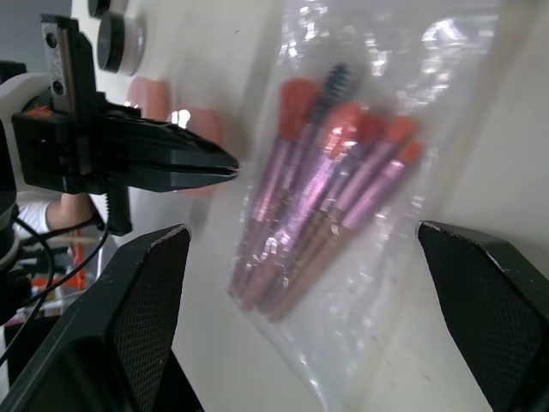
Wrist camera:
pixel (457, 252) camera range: 0.08 m
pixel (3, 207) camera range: 0.15 m
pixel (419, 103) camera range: 0.10 m
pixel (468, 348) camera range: 0.08 m
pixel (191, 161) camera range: 0.15 m
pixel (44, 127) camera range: 0.14 m
